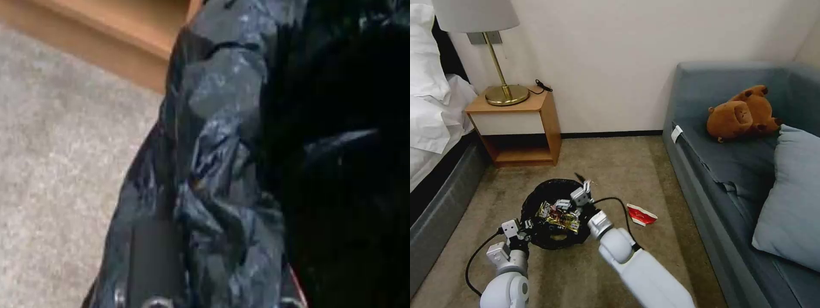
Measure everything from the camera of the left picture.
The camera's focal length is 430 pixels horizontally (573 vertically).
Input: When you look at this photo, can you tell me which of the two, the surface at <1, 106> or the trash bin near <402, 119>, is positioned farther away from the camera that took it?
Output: the surface at <1, 106>
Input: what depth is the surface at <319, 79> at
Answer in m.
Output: 0.186 metres
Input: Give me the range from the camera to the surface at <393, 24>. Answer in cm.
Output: 18.1 centimetres
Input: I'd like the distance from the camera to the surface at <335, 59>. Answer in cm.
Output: 18.3 centimetres
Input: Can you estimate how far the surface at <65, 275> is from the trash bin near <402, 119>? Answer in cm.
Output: 36.8 centimetres
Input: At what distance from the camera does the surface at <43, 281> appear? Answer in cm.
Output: 44.1 centimetres
